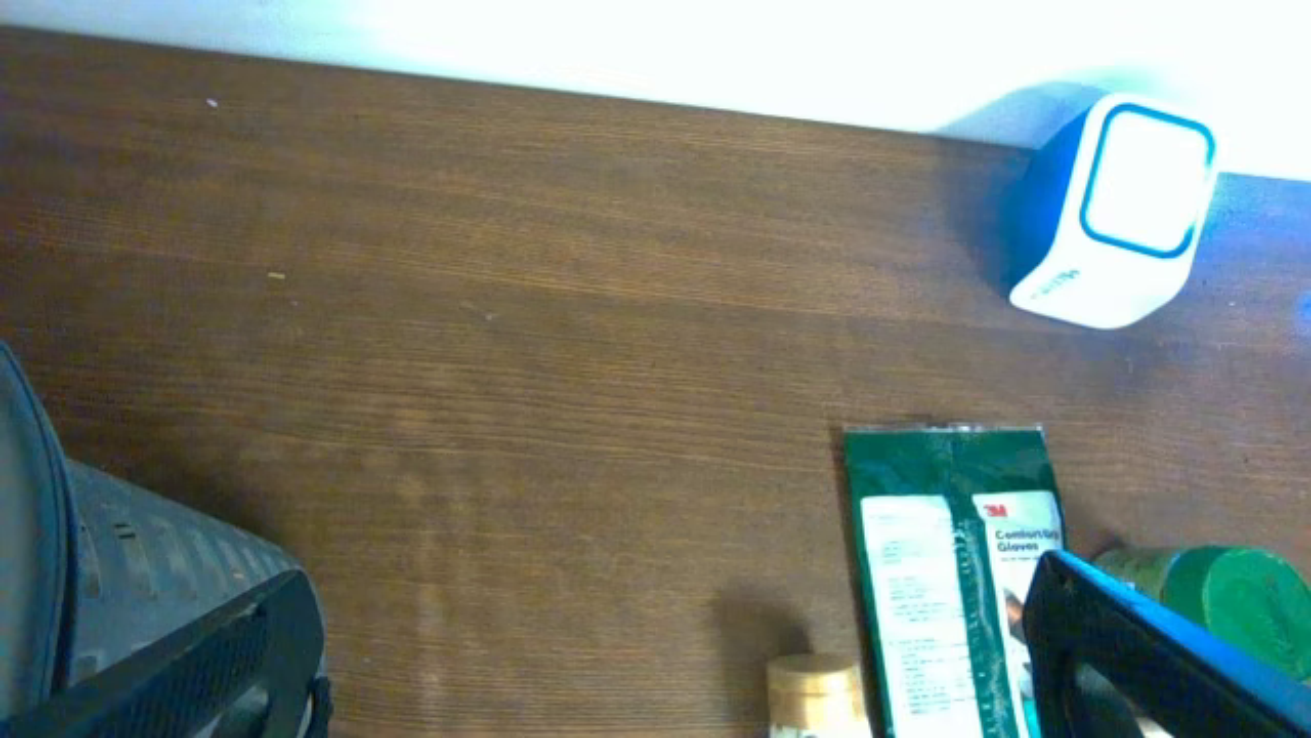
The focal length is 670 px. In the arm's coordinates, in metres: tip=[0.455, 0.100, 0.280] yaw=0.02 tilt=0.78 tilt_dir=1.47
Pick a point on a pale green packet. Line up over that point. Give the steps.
Pale green packet: at (957, 523)
Going straight down, the gripper lands at: (590, 592)
Offset right in the picture ≈ 0.214 m
Offset up in the picture ≈ 0.041 m
Picture right, in the arm's axes = (cos(yaw), sin(yaw)) = (cos(0.02), sin(0.02)) = (1.000, 0.020)
Picture up, in the arm's axes = (-sin(yaw), cos(yaw)) = (-0.020, 1.000)
Move = offset right · picture right + offset up · picture up = 0.214 · (1.000, 0.020) + 0.041 · (-0.020, 1.000) = (0.213, 0.045) m
Target = tip + move = (0.455, 0.100) + (0.213, 0.045) = (0.668, 0.145) m
Distance to move = √(0.213² + 0.045²) = 0.218 m
Lined up already (within 0.02 m)? 0.218 ≥ 0.02, so no
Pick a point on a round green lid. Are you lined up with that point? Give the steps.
Round green lid: at (1236, 587)
Going straight down, the gripper lands at: (590, 592)
Offset right in the picture ≈ 0.318 m
Offset up in the picture ≈ 0.005 m
Picture right, in the arm's axes = (cos(yaw), sin(yaw)) = (cos(0.02), sin(0.02)) = (1.000, 0.020)
Picture up, in the arm's axes = (-sin(yaw), cos(yaw)) = (-0.020, 1.000)
Move = offset right · picture right + offset up · picture up = 0.318 · (1.000, 0.020) + 0.005 · (-0.020, 1.000) = (0.318, 0.011) m
Target = tip + move = (0.455, 0.100) + (0.318, 0.011) = (0.773, 0.111) m
Distance to move = √(0.318² + 0.011²) = 0.318 m
Lined up (within 0.02 m)? 0.318 ≥ 0.02, so no
